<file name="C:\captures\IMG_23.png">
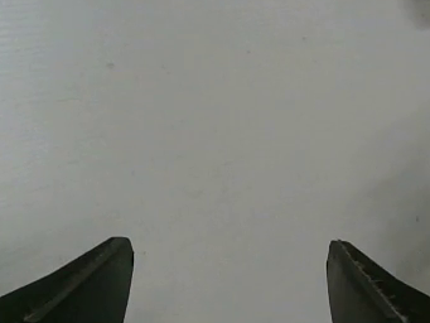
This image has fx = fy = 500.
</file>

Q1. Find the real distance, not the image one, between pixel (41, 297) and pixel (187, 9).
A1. 0.283 m

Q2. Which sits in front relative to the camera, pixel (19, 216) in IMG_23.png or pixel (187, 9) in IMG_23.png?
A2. pixel (19, 216) in IMG_23.png

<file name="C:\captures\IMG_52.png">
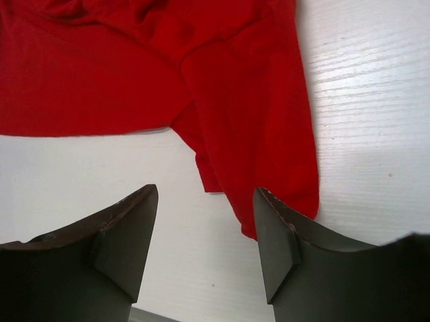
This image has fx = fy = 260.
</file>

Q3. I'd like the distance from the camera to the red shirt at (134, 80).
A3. 0.276 m

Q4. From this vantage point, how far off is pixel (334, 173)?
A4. 0.183 m

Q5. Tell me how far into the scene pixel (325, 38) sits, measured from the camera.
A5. 0.187 m

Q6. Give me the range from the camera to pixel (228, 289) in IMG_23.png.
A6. 0.356 m

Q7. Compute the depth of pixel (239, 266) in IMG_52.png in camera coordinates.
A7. 0.217 m

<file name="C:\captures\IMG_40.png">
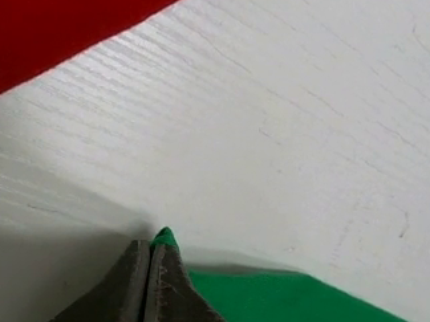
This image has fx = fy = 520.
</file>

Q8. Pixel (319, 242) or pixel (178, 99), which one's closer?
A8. pixel (178, 99)

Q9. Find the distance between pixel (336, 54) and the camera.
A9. 0.186 m

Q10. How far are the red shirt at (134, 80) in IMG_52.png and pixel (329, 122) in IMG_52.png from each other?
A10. 0.197 m

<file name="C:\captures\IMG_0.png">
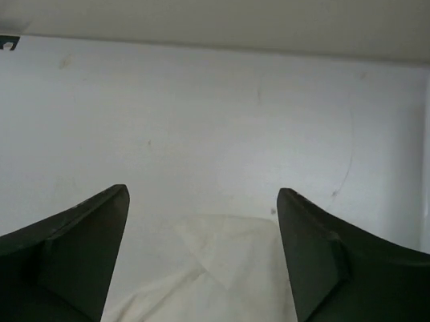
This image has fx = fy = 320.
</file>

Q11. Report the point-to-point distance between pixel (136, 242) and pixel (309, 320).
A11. 0.352 m

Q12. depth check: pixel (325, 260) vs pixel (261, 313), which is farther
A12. pixel (261, 313)

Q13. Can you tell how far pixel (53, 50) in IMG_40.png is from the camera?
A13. 0.103 m

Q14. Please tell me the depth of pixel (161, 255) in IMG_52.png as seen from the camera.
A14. 0.257 m

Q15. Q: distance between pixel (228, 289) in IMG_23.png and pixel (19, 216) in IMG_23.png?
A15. 0.157 m

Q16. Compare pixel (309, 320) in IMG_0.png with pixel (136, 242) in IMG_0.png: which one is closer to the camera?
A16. pixel (309, 320) in IMG_0.png

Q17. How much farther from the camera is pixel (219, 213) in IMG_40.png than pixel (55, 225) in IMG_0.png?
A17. 0.080 m

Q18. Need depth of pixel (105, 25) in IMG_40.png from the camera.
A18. 0.107 m

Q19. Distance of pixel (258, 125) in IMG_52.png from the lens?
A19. 0.202 m

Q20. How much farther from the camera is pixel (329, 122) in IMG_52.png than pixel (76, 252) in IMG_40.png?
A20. 0.033 m

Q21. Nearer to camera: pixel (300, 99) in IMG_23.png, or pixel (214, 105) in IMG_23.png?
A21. pixel (214, 105) in IMG_23.png

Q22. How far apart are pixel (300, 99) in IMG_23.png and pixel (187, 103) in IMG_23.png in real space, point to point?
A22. 0.115 m

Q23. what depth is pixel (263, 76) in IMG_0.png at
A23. 0.427 m

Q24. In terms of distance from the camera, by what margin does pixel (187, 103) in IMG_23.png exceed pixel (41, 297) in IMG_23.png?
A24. 0.246 m

